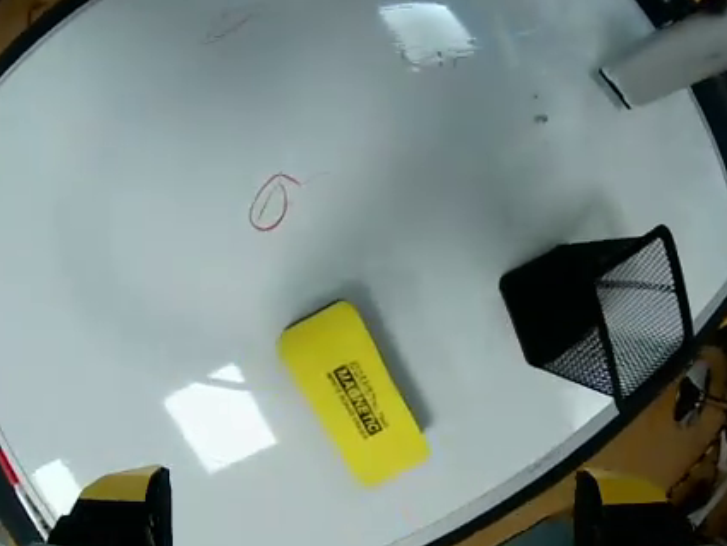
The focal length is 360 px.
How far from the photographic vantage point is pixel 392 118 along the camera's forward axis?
230mm

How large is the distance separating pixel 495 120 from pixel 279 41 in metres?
0.168

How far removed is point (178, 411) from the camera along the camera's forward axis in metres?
0.206

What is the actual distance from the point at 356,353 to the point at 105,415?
0.193m

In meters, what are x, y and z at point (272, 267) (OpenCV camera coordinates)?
(-0.056, -0.004, 0.218)

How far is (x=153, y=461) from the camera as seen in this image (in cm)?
20.1

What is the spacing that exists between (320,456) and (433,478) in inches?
3.29

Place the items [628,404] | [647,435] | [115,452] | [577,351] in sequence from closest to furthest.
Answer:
1. [628,404]
2. [577,351]
3. [115,452]
4. [647,435]

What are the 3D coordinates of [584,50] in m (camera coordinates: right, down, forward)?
(0.209, -0.228, 0.255)

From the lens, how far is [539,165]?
24.2 centimetres

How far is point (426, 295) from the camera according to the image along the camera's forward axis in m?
0.228

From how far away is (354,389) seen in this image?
0.194 metres

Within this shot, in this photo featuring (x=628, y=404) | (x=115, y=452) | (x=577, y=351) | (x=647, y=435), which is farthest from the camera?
(x=647, y=435)

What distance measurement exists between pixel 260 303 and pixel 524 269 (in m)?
0.173

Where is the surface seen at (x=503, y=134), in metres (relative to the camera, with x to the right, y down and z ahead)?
(0.102, -0.105, 0.239)

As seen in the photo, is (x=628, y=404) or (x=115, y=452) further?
(x=115, y=452)

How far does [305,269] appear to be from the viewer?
22.0 cm

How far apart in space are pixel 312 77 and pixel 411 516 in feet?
1.060

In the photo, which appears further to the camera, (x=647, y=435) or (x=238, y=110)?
(x=647, y=435)

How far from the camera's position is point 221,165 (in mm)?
216

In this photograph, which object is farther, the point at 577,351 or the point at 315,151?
the point at 315,151

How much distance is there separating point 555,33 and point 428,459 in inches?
15.27

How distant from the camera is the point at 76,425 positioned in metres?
0.193
